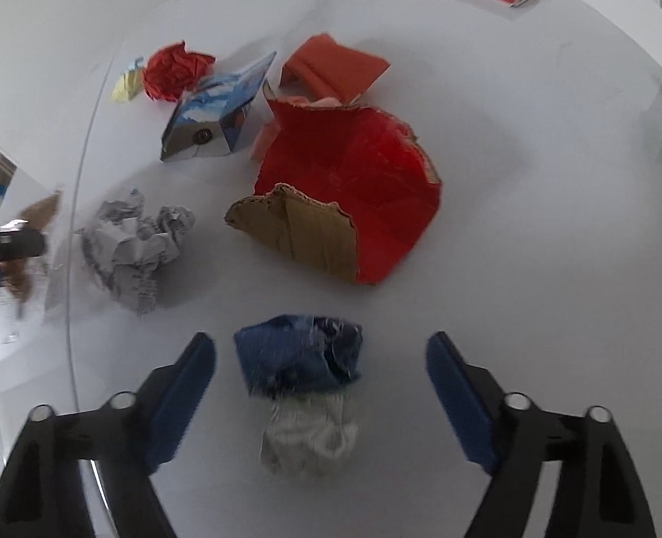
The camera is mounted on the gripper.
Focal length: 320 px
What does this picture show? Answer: Crumpled paper and torn pieces of card lie on a pale surface, with the two dark fingers of a gripper reaching in from the bottom.
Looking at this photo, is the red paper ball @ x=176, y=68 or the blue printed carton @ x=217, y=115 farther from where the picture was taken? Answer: The red paper ball
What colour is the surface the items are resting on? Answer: Pale grey or white
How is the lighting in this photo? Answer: The lighting is soft and rather dim, with faint shadows.
